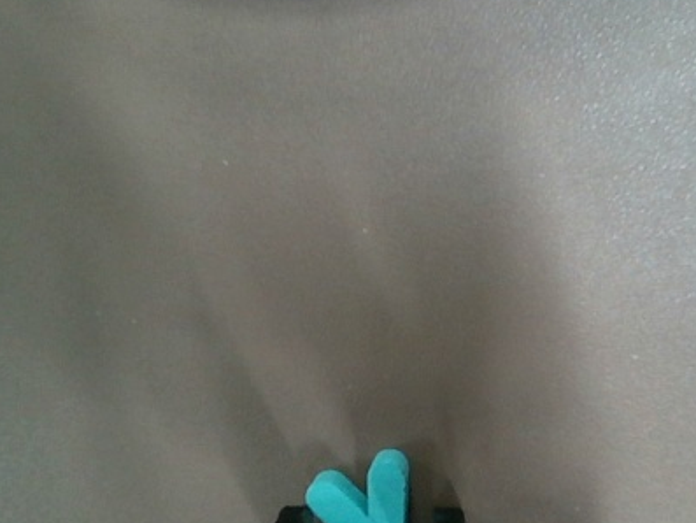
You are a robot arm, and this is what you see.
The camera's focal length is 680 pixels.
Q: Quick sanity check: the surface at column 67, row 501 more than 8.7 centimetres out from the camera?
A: yes
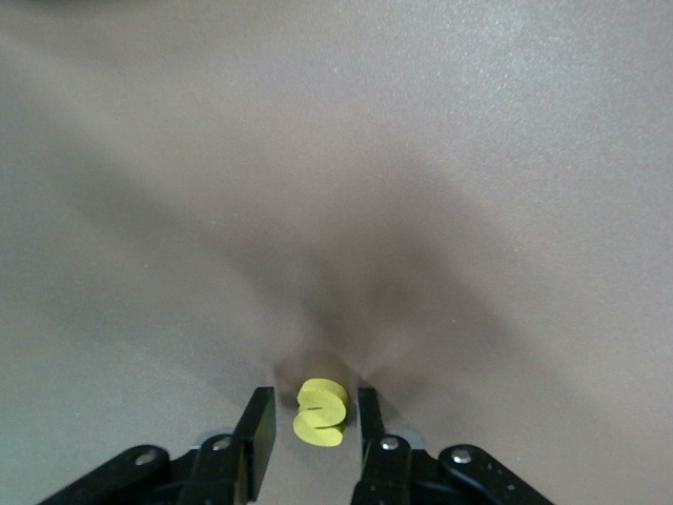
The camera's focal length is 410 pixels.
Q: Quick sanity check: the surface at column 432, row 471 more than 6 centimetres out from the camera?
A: yes
